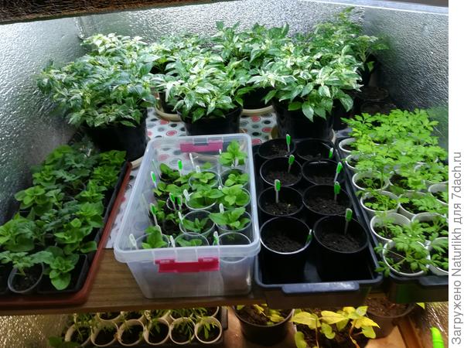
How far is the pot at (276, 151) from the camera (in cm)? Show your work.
Edges: (255, 153), (294, 145)
True span: about 10.9 cm
Apparent span = sqrt((294 - 255)^2 + (153 - 145)^2) = 40 px
Focal length: about 350 px
Distance = focal length * true span / apparent span = 350 * 10.9 / 40 = 95.4 cm
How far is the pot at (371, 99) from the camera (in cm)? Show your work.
Edges: (354, 97), (388, 97)
True span: about 11.0 cm
Apparent span = 388 - 354 = 34 px
Distance = focal length * true span / apparent span = 350 * 11.0 / 34 = 113.2 cm
